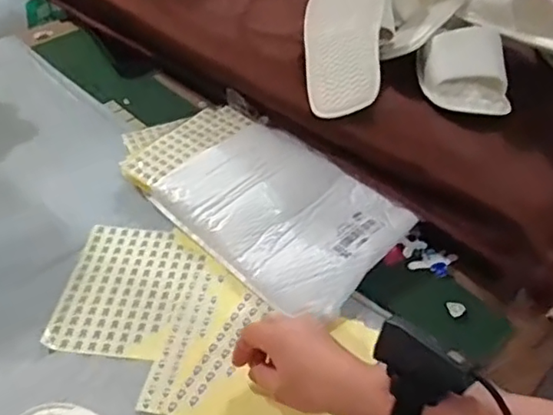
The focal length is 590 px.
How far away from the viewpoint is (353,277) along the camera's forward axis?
2.025ft

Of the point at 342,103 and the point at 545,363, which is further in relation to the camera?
the point at 342,103

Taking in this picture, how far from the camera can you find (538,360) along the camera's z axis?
568mm

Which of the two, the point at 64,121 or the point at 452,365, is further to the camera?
the point at 64,121

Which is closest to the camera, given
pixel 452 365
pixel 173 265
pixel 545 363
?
pixel 452 365

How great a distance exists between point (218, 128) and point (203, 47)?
124 millimetres

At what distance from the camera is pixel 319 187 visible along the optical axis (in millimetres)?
707

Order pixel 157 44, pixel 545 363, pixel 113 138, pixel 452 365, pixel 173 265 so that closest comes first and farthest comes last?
pixel 452 365 < pixel 545 363 < pixel 173 265 < pixel 113 138 < pixel 157 44

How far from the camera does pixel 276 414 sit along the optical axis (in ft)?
1.724

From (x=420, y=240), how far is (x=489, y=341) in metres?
0.134

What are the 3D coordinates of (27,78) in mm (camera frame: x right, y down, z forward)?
(-389, -201, 919)

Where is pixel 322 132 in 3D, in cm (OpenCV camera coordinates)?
(5.6, -9.1, 71.3)

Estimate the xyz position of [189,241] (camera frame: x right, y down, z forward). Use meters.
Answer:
(-0.100, 0.039, 0.676)

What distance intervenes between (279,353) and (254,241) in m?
0.188

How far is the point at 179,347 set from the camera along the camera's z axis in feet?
1.894

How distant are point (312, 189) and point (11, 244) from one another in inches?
13.99

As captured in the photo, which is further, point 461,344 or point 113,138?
point 113,138

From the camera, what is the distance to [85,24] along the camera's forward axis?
1020 millimetres

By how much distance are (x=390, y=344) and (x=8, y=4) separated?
3.847 ft

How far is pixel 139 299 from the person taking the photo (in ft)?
2.023

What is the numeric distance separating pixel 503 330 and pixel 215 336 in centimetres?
29.3

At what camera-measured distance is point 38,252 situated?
66.9 cm

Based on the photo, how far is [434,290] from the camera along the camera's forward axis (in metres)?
0.633
